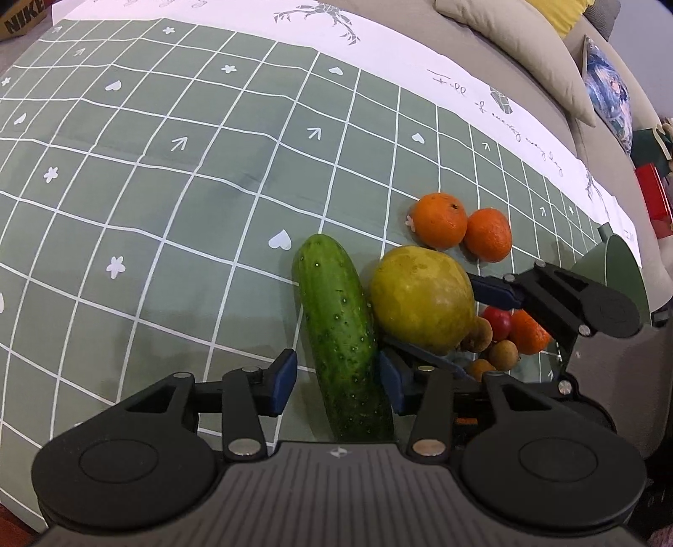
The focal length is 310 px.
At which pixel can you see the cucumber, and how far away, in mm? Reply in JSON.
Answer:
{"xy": [336, 319], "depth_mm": 149}

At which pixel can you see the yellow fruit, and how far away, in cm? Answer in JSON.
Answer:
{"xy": [420, 294], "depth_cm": 15.8}

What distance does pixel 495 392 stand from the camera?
81 mm

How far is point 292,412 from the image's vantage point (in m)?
0.17

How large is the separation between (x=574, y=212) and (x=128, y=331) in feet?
1.75

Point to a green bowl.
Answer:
(622, 261)

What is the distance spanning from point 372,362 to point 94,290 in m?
0.16

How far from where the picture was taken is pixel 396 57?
30.7cm

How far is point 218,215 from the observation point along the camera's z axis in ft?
0.60

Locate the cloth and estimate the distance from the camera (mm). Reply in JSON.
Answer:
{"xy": [168, 189], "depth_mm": 176}

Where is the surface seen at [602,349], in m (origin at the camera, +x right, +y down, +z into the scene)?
(0.137, 0.035, 0.116)

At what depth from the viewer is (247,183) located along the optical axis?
0.20 meters

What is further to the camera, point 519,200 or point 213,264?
point 519,200

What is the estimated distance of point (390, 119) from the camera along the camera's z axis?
26.4 centimetres

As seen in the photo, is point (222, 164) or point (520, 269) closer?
point (222, 164)

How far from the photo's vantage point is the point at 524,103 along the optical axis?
410 mm

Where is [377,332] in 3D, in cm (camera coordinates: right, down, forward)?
(2.2, 2.9, 17.3)

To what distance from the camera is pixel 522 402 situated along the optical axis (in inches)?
3.04

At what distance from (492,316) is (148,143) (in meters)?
0.29

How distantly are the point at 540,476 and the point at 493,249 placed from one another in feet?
0.69

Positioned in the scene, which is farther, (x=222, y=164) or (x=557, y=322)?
(x=222, y=164)
